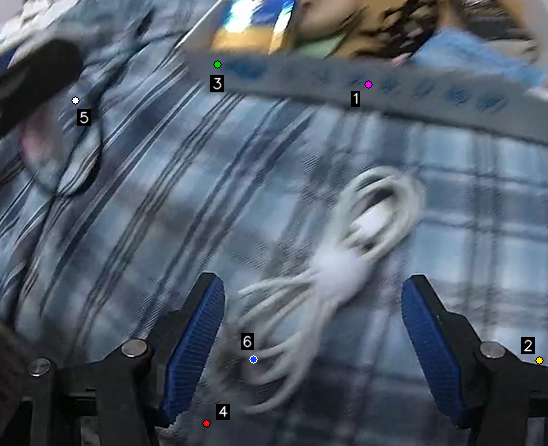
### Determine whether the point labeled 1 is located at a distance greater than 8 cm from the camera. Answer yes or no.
Yes

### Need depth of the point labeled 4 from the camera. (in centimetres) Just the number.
13.6

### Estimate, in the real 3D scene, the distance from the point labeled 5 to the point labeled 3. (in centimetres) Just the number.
15.7

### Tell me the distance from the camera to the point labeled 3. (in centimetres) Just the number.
20.9

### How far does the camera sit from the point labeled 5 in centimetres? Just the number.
26.7

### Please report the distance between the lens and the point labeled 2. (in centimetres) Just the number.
10.8

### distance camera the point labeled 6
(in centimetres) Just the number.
14.5

